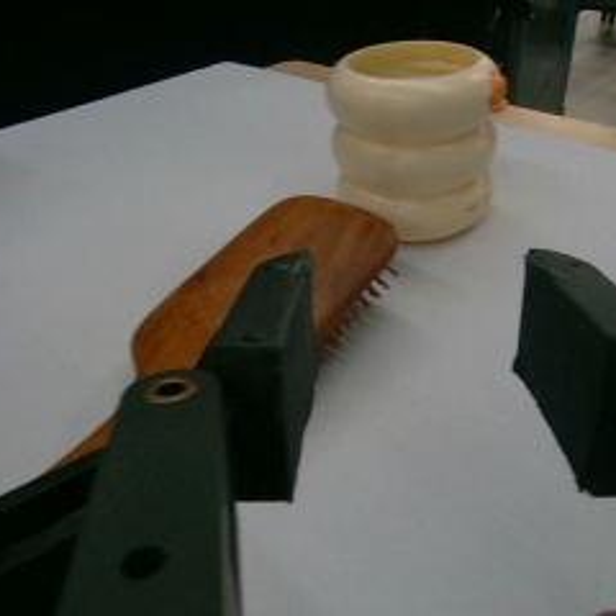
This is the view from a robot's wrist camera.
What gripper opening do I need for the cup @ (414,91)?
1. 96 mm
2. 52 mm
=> 1
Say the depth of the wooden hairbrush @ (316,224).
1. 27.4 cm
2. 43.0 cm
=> 1
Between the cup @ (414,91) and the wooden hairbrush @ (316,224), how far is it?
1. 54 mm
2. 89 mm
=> 2
